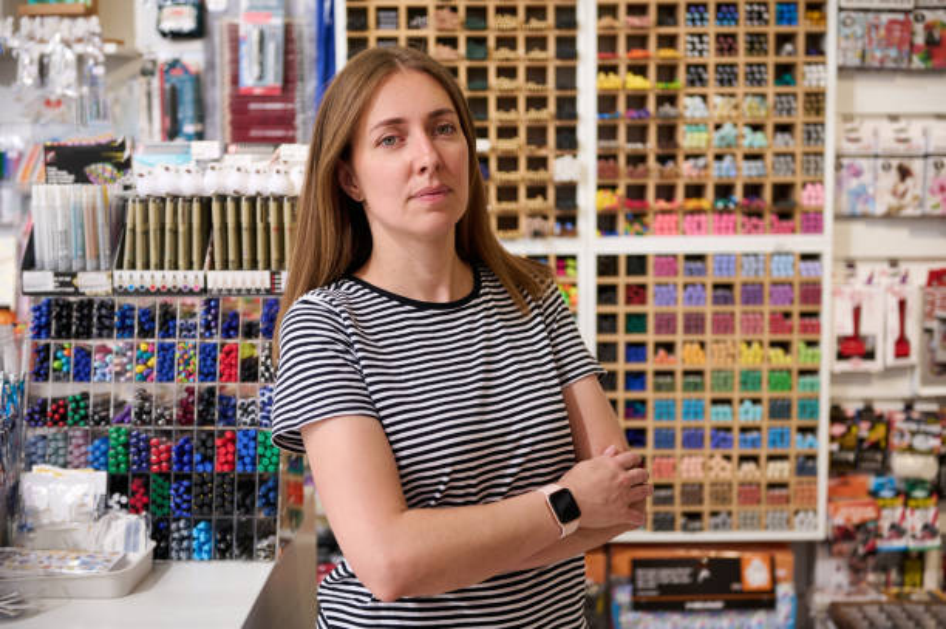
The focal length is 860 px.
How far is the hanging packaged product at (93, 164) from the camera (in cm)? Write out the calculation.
Opposite edges: (43, 165), (131, 160)
True size ≈ 25.5 cm
Size in pixels = √((131 - 43)² + (165 - 160)²) = 88 px
Distance = focal length × true size / size in pixels = 860 × 25.5 / 88 = 249.2 cm
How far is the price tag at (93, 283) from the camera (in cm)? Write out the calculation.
Opposite edges: (75, 282), (112, 281)
True size ≈ 10.5 cm
Size in pixels = √((112 - 75)² + (282 - 281)²) = 37 px
Distance = focal length × true size / size in pixels = 860 × 10.5 / 37 = 244.1 cm
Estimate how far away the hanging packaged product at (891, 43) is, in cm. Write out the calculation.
Opposite edges: (888, 12), (888, 68)
True size ≈ 27.6 cm
Size in pixels = 68 - 12 = 56 px
Distance = focal length × true size / size in pixels = 860 × 27.6 / 56 = 423.9 cm
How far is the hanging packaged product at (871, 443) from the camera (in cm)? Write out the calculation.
Opposite edges: (871, 403), (870, 472)
True size ≈ 34.9 cm
Size in pixels = √((871 - 870)² + (472 - 403)²) = 69 px
Distance = focal length × true size / size in pixels = 860 × 34.9 / 69 = 435.0 cm
